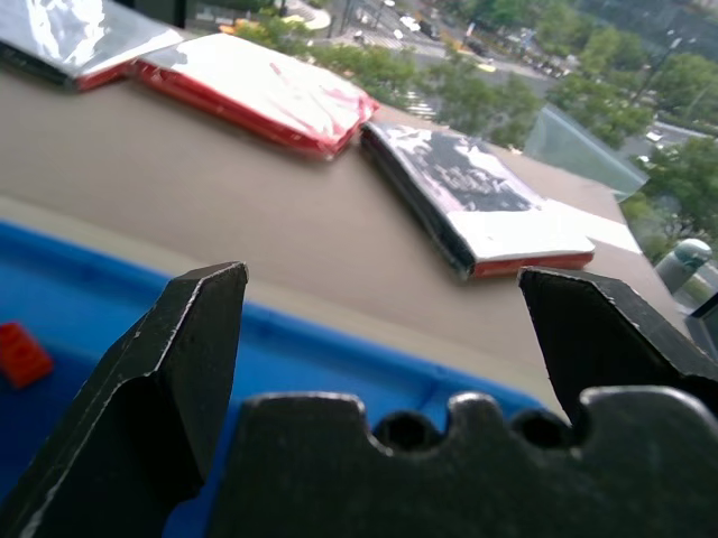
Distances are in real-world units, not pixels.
Distance between pixel (473, 247) and pixel (416, 288) please 0.063 meters.
Which of pixel (416, 288) and pixel (624, 332) is at the front, depth-wise? Pixel (624, 332).
Please report the distance between the lens and pixel (473, 247). 0.355 meters.
Range to pixel (465, 149)? 0.522 meters.
